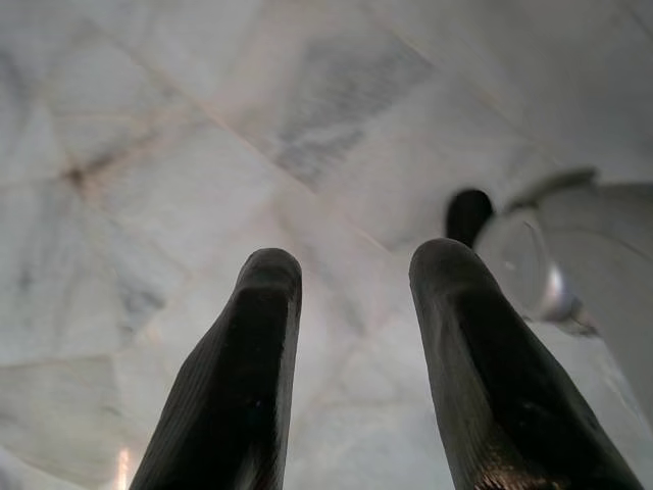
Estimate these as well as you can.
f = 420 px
Check which of the spot at pixel (369, 362) and the spot at pixel (77, 399) is farther from the camera.
Answer:
spot at pixel (77, 399)
Could you work out the distance between the spot at pixel (81, 441) and the spot at pixel (153, 70), in millimeters?
Answer:
692
Tell me the distance between the spot at pixel (77, 399) and the spot at pixel (335, 317). Measure in millimeters.
Answer:
526
Does the spot at pixel (49, 31) or the spot at pixel (212, 71) sit farther from the camera?
Answer:
spot at pixel (49, 31)
